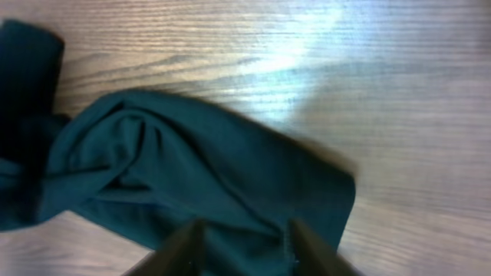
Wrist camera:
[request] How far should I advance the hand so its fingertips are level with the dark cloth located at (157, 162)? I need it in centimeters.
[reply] Along where the gripper points, the separation between its tips and the dark cloth is 14.5 cm.
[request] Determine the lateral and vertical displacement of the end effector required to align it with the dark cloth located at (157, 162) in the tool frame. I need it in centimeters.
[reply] The alignment correction needed for the dark cloth located at (157, 162) in the tool frame is 8.7 cm to the left and 5.6 cm down.
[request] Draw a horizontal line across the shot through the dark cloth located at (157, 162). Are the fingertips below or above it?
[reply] The fingertips appear below the dark cloth located at (157, 162) in the shot.
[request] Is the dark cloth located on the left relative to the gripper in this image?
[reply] Yes
